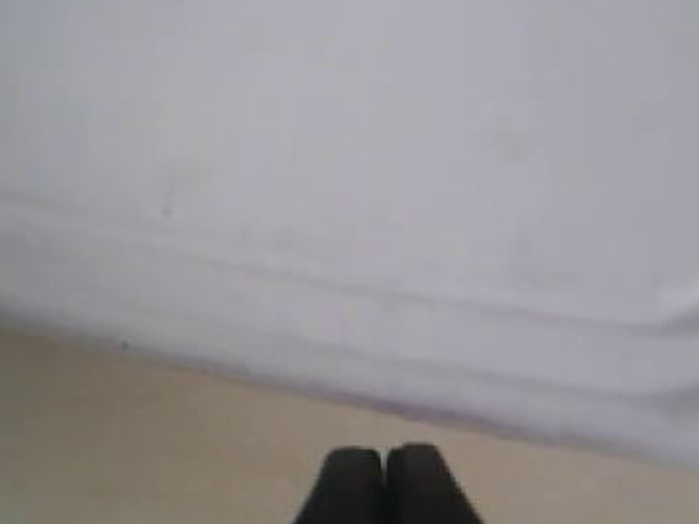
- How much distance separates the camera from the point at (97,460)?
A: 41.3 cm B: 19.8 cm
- B
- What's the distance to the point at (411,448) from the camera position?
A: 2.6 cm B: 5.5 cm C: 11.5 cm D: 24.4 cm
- C
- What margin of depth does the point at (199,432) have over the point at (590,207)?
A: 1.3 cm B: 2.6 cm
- B
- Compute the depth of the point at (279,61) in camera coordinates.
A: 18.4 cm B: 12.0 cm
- A
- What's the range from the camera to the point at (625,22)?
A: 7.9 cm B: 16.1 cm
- B
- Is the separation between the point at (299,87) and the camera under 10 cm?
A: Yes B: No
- B
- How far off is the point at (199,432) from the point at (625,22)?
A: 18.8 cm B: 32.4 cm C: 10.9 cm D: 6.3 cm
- C
